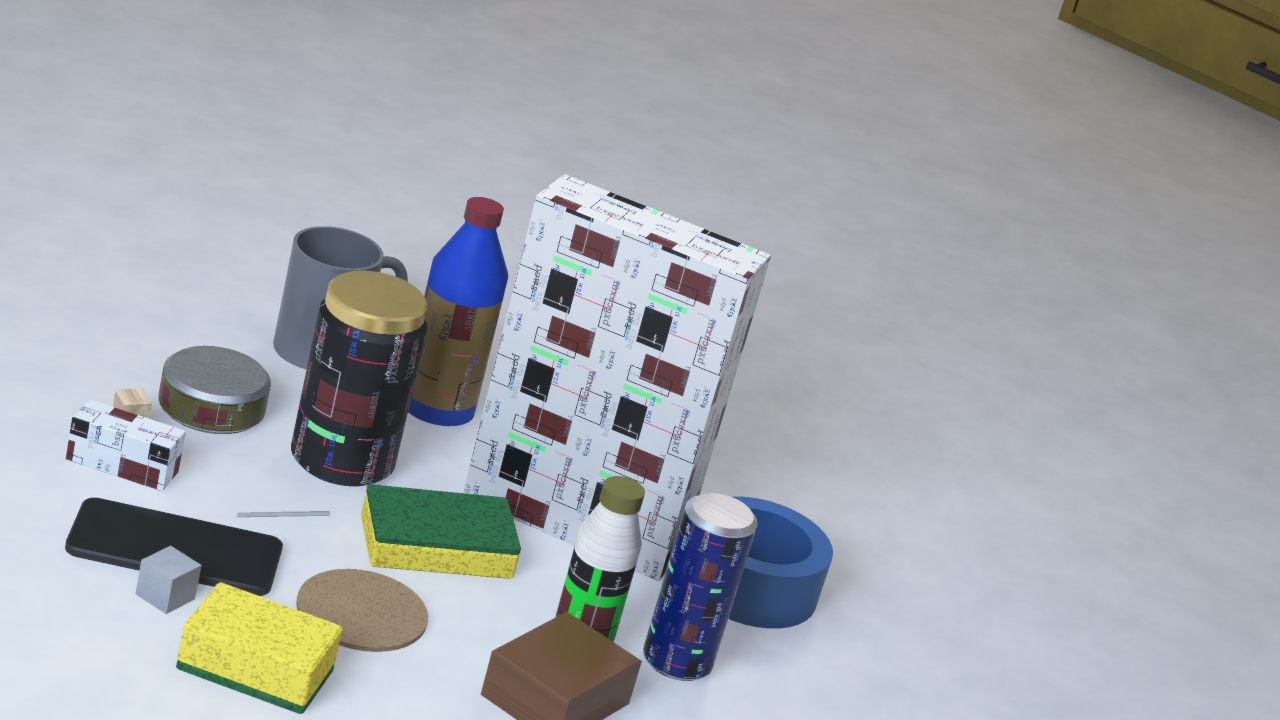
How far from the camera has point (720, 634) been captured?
5.829 feet

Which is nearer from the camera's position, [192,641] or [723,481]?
[192,641]

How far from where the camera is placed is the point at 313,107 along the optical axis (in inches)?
99.12

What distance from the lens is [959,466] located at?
2.178 metres

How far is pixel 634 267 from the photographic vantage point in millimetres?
1803

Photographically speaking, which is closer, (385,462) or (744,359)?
(385,462)

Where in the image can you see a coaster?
(365, 608)

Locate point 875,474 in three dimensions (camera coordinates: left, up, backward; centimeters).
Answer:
(-20.4, -9.9, -212.8)

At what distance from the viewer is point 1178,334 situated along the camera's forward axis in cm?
254.7

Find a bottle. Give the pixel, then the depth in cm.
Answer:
(605, 558), 173.1 cm

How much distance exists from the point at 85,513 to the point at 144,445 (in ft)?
0.247

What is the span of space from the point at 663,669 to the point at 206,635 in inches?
13.38

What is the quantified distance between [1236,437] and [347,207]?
879 millimetres

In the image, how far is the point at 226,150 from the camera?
7.805ft

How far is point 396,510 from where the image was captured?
1840mm

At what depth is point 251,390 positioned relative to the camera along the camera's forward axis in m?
1.928

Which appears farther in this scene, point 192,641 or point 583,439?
point 583,439

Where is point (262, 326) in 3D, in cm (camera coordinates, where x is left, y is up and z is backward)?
(32.1, 2.8, -209.4)

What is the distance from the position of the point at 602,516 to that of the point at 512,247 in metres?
0.660
